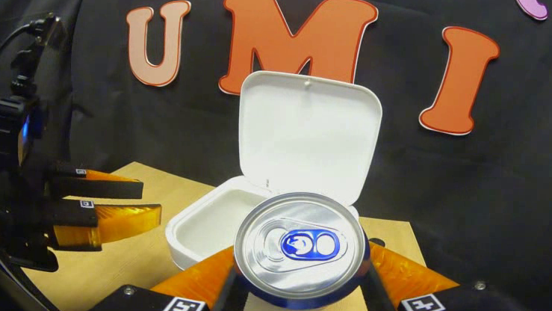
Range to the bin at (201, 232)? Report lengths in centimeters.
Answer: Looks like 29.8 centimeters.
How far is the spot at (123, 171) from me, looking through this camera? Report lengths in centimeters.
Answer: I'd estimate 84.3 centimeters.
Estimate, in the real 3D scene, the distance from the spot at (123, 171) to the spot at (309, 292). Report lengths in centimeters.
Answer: approx 97.3 centimeters
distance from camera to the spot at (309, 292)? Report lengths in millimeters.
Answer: The depth is 96 millimeters.
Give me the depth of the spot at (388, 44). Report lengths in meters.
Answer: Approximately 0.416 meters.
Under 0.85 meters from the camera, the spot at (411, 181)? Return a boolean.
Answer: true
